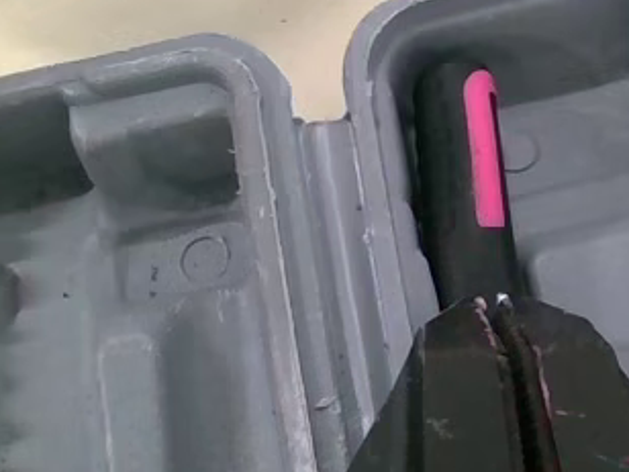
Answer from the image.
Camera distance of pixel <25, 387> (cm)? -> 12.5 cm
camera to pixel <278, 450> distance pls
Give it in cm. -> 10.8 cm
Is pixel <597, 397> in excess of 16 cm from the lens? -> no
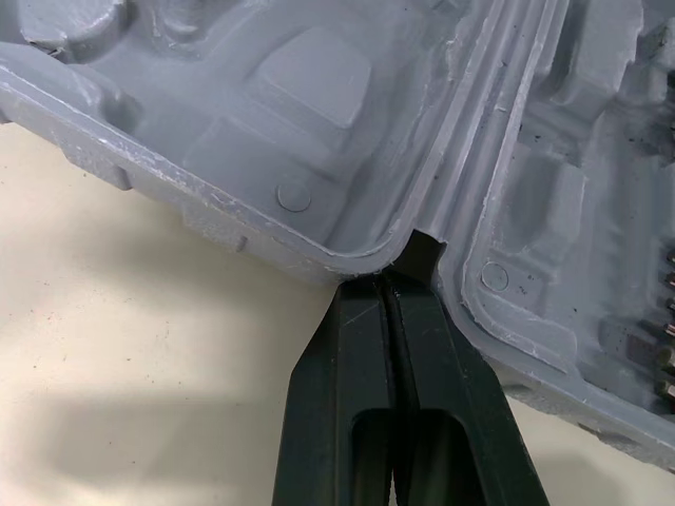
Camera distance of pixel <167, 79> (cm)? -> 10.3 cm
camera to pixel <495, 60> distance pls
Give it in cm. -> 11.5 cm
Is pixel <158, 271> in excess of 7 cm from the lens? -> yes
